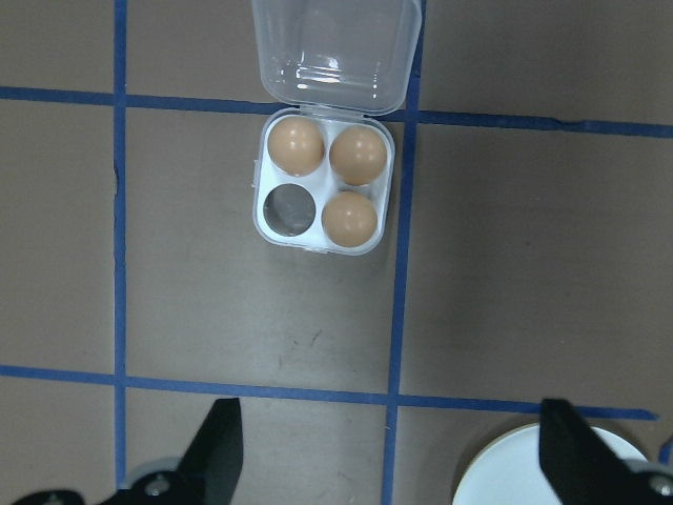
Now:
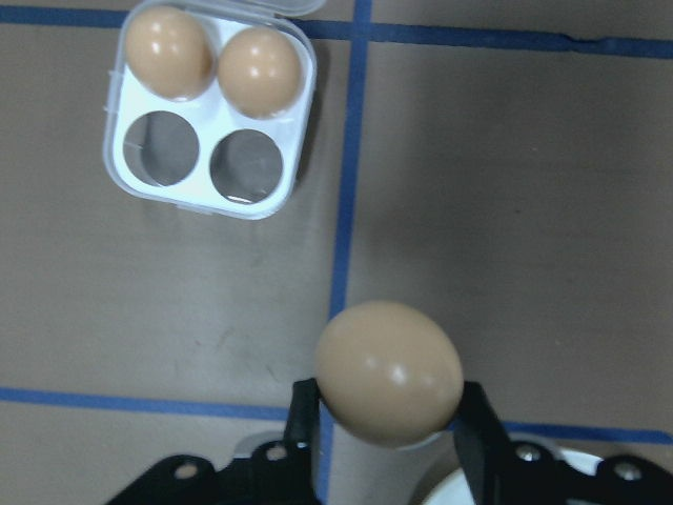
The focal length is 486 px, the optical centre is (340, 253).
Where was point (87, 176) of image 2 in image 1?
[228, 229]
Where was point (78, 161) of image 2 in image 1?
[222, 219]
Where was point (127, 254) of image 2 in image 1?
[255, 285]
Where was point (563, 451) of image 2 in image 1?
hidden
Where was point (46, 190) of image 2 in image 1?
[198, 240]
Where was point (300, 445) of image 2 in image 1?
on the gripper
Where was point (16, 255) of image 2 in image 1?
[172, 287]
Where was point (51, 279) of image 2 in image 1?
[197, 304]
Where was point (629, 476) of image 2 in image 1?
on the gripper
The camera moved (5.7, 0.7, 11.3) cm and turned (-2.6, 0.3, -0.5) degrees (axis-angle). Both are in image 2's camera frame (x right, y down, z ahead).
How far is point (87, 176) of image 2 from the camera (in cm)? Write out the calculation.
In image 1: (228, 229)
Lens distortion: small
With the camera's turn undone = (228, 229) rotated by (2.6, -0.3, 0.5) degrees = (225, 206)
Parallax in x = 225 - 87 = 138 px
Pixels from centre = 225 - 340 = -115 px
Depth = (focal length × move right - pixels from centre × move ahead) / parallax = (486 × 5.7 - (-115) × 11.3) / 138 = (2770.2 - (-1299.5)) / 138 = 4069.7 / 138 = 29.5 cm
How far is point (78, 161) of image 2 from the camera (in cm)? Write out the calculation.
In image 1: (222, 219)
Lens distortion: small
With the camera's turn undone = (222, 219) rotated by (2.6, -0.3, 0.5) degrees = (219, 196)
Parallax in x = 219 - 78 = 141 px
Pixels from centre = 219 - 340 = -121 px
Depth = (focal length × move right - pixels from centre × move ahead) / parallax = (486 × 5.7 - (-121) × 11.3) / 141 = (2770.2 - (-1367.3)) / 141 = 4137.5 / 141 = 29.3 cm
